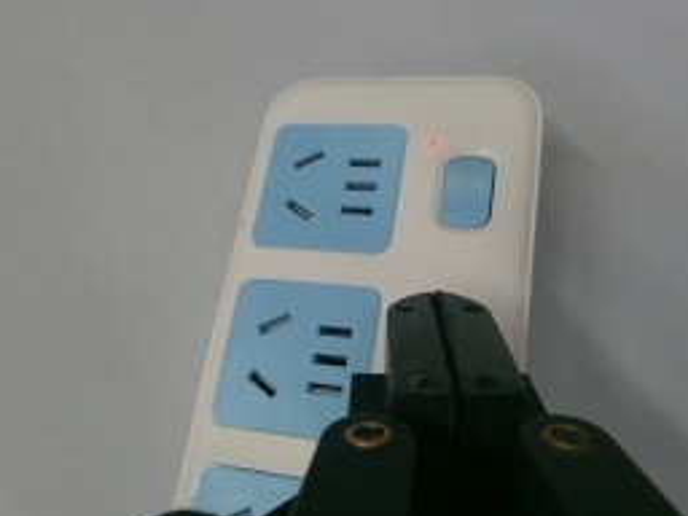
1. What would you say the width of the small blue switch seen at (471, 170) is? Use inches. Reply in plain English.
Best guess: 0.4 inches.
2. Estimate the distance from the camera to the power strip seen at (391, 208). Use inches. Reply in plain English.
It's about 5.3 inches away.
